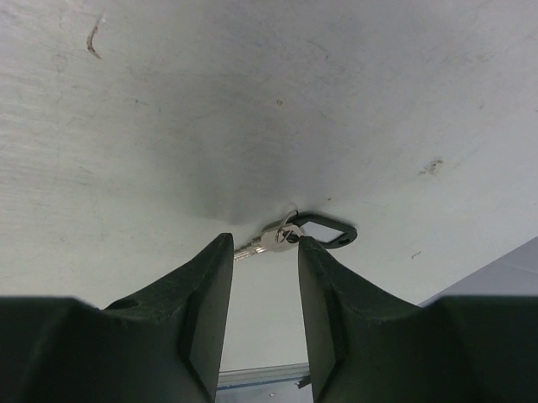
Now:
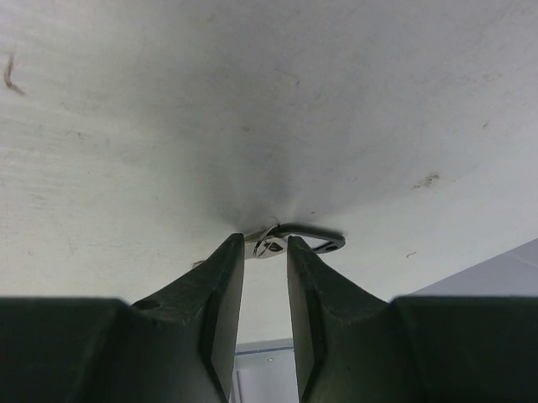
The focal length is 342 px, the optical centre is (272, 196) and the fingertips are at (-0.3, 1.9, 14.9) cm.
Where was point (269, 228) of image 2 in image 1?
[288, 215]
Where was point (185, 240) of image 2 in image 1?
[210, 228]
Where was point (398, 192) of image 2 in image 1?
[406, 179]
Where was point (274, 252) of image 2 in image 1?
[290, 244]
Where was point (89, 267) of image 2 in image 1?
[114, 258]
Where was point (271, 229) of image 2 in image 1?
[290, 216]
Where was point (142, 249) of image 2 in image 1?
[168, 238]
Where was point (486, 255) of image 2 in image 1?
[488, 259]
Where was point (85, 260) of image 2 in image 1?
[112, 249]
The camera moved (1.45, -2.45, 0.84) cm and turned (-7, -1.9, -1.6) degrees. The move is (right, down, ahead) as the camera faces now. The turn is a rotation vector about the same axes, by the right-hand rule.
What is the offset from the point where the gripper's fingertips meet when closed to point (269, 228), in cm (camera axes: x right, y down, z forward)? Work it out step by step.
Same point in image 1: (288, 215)
Lens distortion: small
With the camera's turn undone = (288, 215) rotated by (7, 1.9, 1.6) degrees = (299, 174)
Parallax in y = 174 - 228 = -54 px
Pixels from centre = 174 - 196 = -22 px
Depth = (focal length * move down - pixels from centre * move ahead) / parallax = (342 * (-2.45) - (-22) * 0.84) / (-54) = (-837.9 - (-18.48)) / (-54) = -819.42 / (-54) = 15.2 cm
Right of the camera = (x - centre x) * depth / focal length = (269 - 272) * 15.2 / 342 = -0.1 cm
Down from the camera = (y - centre y) * depth / focal length = (228 - 196) * 15.2 / 342 = 1.4 cm
Offset = (right, down, depth) - fingertips = (-0.1, 1.4, 15.2) - (-0.3, 1.9, 14.9) = (0.2, -0.5, 0.3) cm
Between the fingers? maybe
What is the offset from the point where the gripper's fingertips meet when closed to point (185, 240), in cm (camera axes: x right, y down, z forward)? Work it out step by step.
Same point in image 1: (210, 228)
Lens distortion: small
With the camera's turn undone = (210, 228) rotated by (7, 1.9, 1.6) degrees = (222, 184)
Parallax in y = 184 - 240 = -56 px
Pixels from centre = 184 - 196 = -12 px
Depth = (focal length * move down - pixels from centre * move ahead) / parallax = (342 * (-2.45) - (-12) * 0.84) / (-56) = (-837.9 - (-10.08)) / (-56) = -827.82 / (-56) = 14.8 cm
Right of the camera = (x - centre x) * depth / focal length = (185 - 272) * 14.8 / 342 = -3.8 cm
Down from the camera = (y - centre y) * depth / focal length = (240 - 196) * 14.8 / 342 = 1.9 cm
Offset = (right, down, depth) - fingertips = (-3.8, 1.9, 14.8) - (-0.3, 1.9, 14.9) = (-3.5, 0.0, -0.1) cm
Between the fingers? maybe
